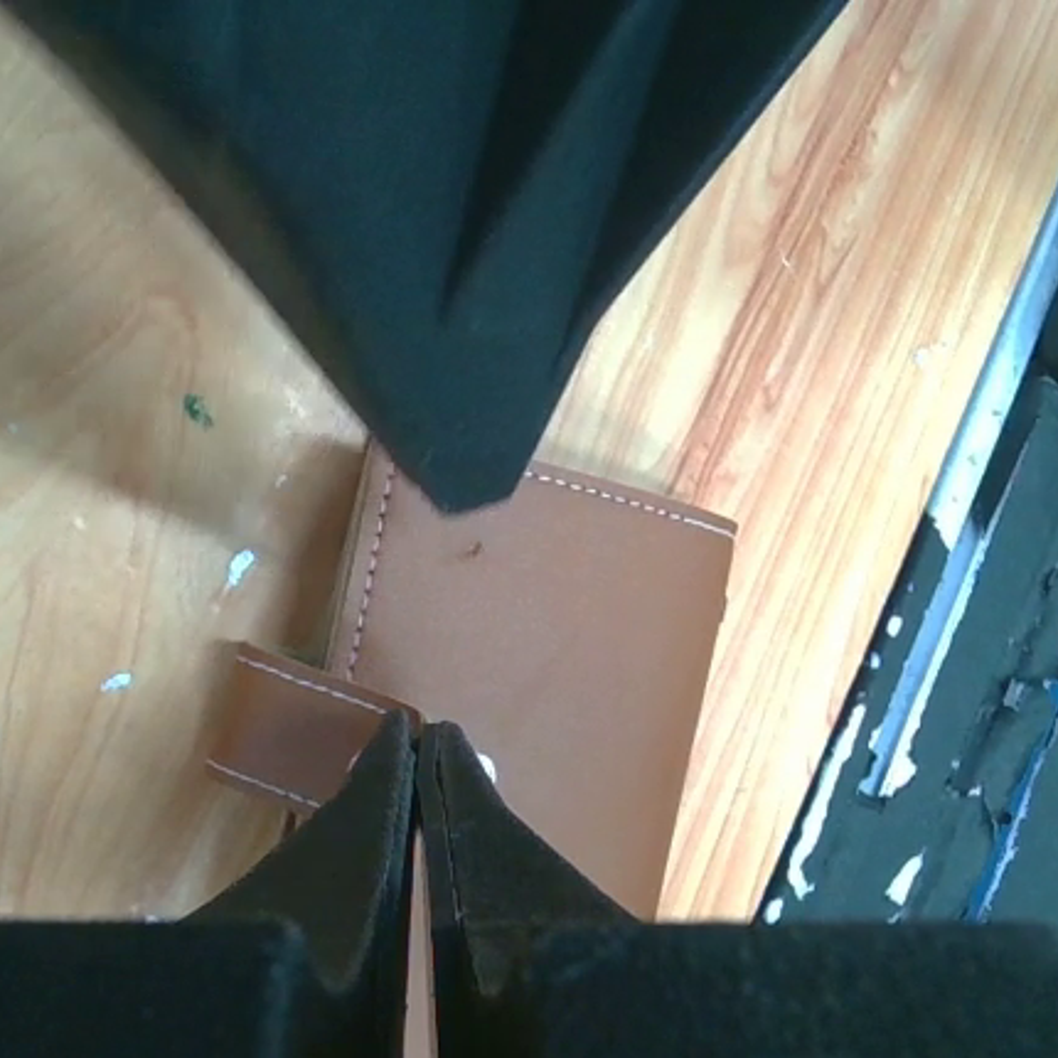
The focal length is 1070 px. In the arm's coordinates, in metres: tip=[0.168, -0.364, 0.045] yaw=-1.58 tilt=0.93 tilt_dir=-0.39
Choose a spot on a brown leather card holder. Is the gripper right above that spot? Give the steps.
Brown leather card holder: pixel (530, 608)
Spot straight below the gripper: (335, 701)
Offset right in the image ≈ 0.026 m
Offset up in the image ≈ 0.016 m
Image right, in the arm's axes = (cos(yaw), sin(yaw)) = (cos(-1.58), sin(-1.58)) = (-0.009, -1.000)
Image up, in the arm's axes = (-sin(yaw), cos(yaw)) = (1.000, -0.009)
Move = offset right × image right + offset up × image up = 0.026 × (-0.009, -1.000) + 0.016 × (1.000, -0.009) = (0.016, -0.026) m
New position = tip + move = (0.168, -0.364) + (0.016, -0.026) = (0.184, -0.390) m
Length of the move = √(0.016² + (-0.026)²) = 0.031 m
Lined up (within 0.02 m)? 0.031 ≥ 0.02, so no
